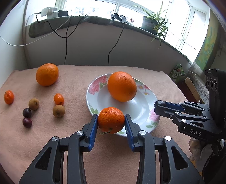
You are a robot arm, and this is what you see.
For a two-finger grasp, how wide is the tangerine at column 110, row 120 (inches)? I'd estimate 1.3 inches.
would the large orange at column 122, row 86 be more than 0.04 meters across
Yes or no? Yes
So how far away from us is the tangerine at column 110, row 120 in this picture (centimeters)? Looks like 9.9 centimeters.
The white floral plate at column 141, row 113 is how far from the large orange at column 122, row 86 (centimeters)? Around 8.4 centimeters, point to point.
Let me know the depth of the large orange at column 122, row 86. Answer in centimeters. The depth is 17.6 centimeters.
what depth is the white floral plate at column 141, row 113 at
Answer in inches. Roughly 7.9 inches from the viewpoint.
